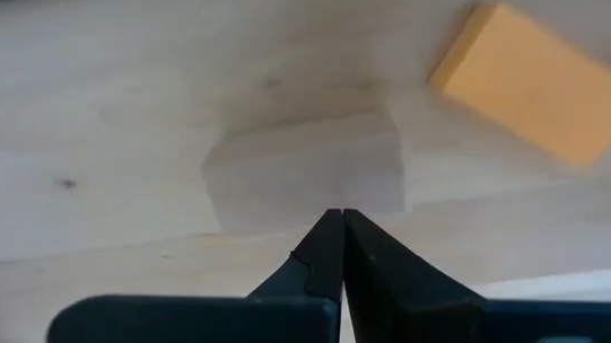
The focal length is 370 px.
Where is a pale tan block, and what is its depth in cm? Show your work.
Position in the image: (304, 174)
Opposite edges: (208, 187), (401, 159)
Size in the image = √((401 - 208)² + (187 - 159)²) = 195 px
Physical size ≈ 7.9 cm
Distance = focal length · physical size / size in the image = 370 · 7.9 / 195 = 15.0 cm
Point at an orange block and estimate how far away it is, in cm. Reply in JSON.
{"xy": [535, 67], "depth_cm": 11.7}
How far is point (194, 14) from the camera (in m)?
0.123
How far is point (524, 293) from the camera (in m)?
0.170
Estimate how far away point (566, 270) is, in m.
0.164
